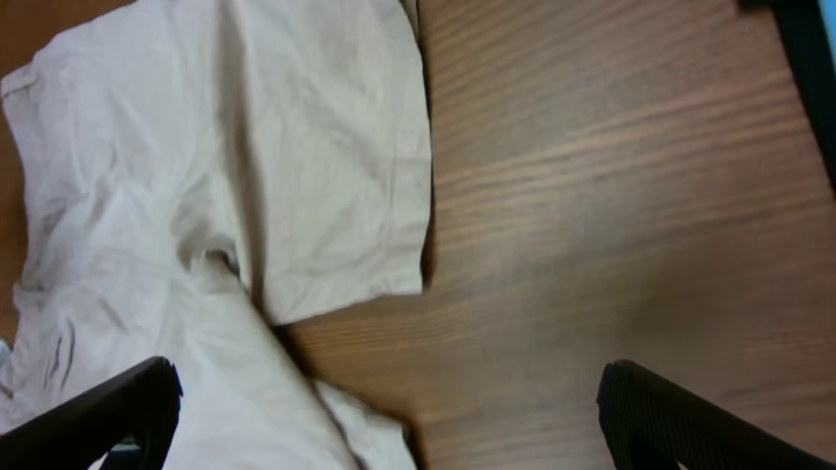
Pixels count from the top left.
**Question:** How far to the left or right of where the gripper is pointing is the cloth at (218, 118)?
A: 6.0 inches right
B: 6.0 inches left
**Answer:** B: 6.0 inches left

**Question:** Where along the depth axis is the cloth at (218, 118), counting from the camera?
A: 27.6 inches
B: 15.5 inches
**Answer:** B: 15.5 inches

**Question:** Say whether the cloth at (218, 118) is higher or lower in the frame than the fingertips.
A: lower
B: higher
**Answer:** B: higher

